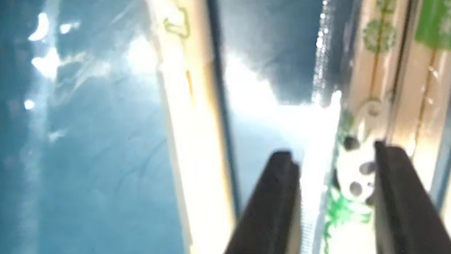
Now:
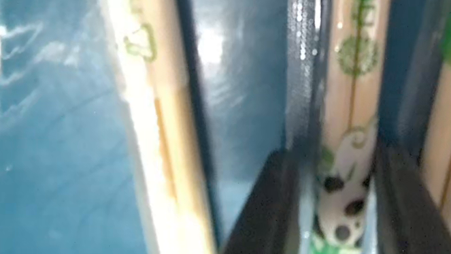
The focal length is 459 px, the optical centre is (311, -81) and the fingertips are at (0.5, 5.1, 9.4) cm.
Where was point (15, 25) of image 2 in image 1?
[72, 12]
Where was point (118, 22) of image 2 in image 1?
[159, 5]
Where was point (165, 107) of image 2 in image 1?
[195, 79]
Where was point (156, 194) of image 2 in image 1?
[184, 155]
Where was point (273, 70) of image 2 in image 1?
[285, 50]
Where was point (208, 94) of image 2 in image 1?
[228, 71]
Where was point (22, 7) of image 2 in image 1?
out of view
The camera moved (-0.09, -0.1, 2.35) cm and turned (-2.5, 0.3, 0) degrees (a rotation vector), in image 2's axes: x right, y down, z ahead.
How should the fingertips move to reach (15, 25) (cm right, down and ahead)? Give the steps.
Match in image 1: (72, 12)
Lens distortion: small
With the camera's turn undone = (72, 12) rotated by (2.5, -0.3, 0) degrees = (71, -8)
Disparity in x = 71 − 15 = 56 px
Pixels from centre = 71 − 311 = -240 px
Depth = (focal length × move right − pixels from centre × move ahead) ÷ disparity = (459 × (-0.09) − (-240) × 2.35) ÷ 56 = (-41.31 − (-564)) ÷ 56 = 522.69 ÷ 56 = 9.3 cm
Right of the camera ≈ -6.1 cm
Down from the camera ≈ 2.0 cm
Offset = (right, down, depth) − fingertips = (-6.1, 2.0, 9.3) − (0.5, 5.1, 9.4) = (-6.6, -3.1, -0.1) cm
Is that point where the fingertips would close? no
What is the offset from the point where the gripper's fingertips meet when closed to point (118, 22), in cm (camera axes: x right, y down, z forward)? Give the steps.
Match in image 1: (159, 5)
Lens distortion: small
With the camera's turn undone = (159, 5) rotated by (2.5, -0.3, 0) degrees = (157, -15)
Disparity in x = 157 − 118 = 39 px
Pixels from centre = 157 − 311 = -154 px
Depth = (focal length × move right − pixels from centre × move ahead) ÷ disparity = (459 × (-0.09) − (-154) × 2.35) ÷ 39 = (-41.31 − (-361.9)) ÷ 39 = 320.59 ÷ 39 = 8.2 cm
Right of the camera ≈ -3.5 cm
Down from the camera ≈ 1.7 cm
Offset = (right, down, depth) − fingertips = (-3.5, 1.7, 8.2) − (0.5, 5.1, 9.4) = (-4.0, -3.4, -1.2) cm
Is that point where the fingertips would close? no
